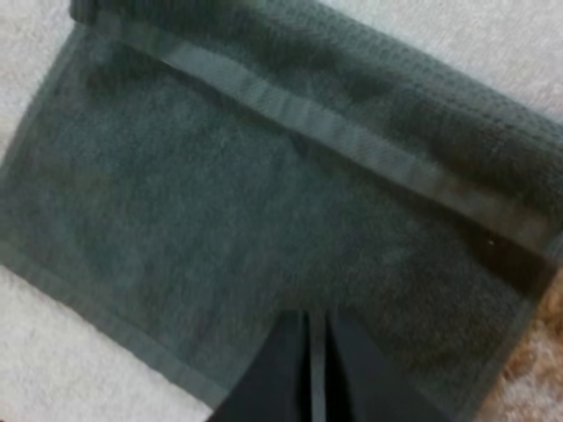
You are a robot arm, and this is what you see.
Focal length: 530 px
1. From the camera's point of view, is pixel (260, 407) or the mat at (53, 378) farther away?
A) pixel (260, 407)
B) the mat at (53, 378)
B) the mat at (53, 378)
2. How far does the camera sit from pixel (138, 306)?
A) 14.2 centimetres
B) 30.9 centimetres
B) 30.9 centimetres
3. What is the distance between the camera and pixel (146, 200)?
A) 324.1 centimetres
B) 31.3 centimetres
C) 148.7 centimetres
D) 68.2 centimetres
B) 31.3 centimetres
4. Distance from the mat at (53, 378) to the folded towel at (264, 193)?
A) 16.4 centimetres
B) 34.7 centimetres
A) 16.4 centimetres
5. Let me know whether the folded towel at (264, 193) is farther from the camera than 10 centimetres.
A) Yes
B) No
A) Yes
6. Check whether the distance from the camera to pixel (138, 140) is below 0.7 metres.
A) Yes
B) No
A) Yes
